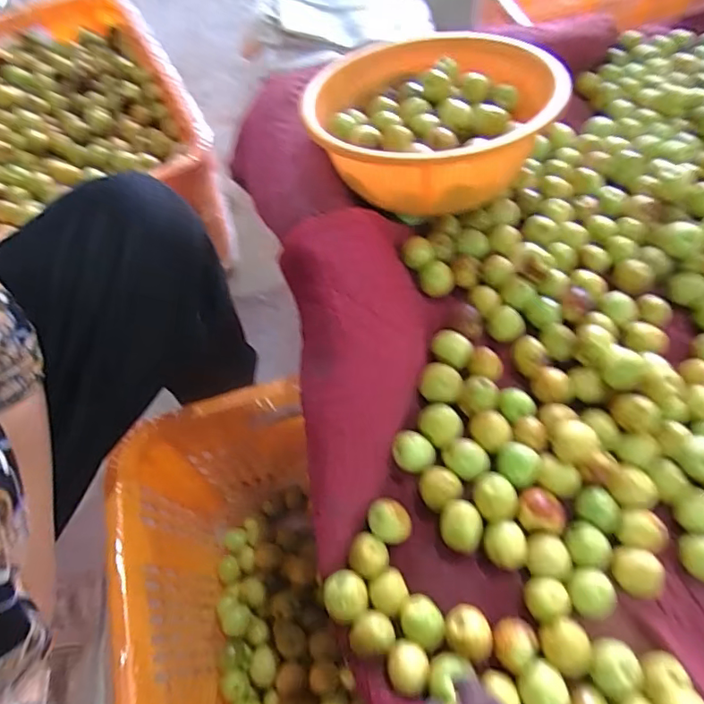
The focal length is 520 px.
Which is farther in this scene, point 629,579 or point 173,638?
point 173,638

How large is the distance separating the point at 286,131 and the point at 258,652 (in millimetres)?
604

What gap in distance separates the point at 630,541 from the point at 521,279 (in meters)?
0.259

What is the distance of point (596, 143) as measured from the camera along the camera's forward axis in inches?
24.03

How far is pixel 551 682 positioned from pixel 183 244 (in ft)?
1.451

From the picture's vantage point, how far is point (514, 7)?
1008 millimetres

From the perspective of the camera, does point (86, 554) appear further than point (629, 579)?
Yes

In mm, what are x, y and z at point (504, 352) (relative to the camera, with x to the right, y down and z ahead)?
(151, 1, 508)

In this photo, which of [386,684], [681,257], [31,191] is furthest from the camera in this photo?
[31,191]

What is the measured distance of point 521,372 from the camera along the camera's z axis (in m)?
0.493

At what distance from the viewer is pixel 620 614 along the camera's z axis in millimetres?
392

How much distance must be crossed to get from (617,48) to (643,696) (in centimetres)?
78.3

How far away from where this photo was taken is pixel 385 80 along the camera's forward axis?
633mm

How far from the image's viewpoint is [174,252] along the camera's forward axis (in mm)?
456

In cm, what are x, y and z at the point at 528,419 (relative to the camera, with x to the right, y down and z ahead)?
(15.7, 6.1, 45.3)

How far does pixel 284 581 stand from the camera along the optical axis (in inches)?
26.15

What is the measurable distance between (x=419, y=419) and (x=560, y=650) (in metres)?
0.206

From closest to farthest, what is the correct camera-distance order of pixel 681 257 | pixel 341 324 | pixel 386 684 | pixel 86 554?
pixel 386 684
pixel 341 324
pixel 681 257
pixel 86 554

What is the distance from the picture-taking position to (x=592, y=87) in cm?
68.4

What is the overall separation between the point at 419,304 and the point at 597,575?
28.4 centimetres

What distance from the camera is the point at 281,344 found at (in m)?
0.943

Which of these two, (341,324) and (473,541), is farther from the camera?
(341,324)

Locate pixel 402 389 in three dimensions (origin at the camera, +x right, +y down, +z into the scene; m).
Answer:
(0.048, 0.035, 0.473)
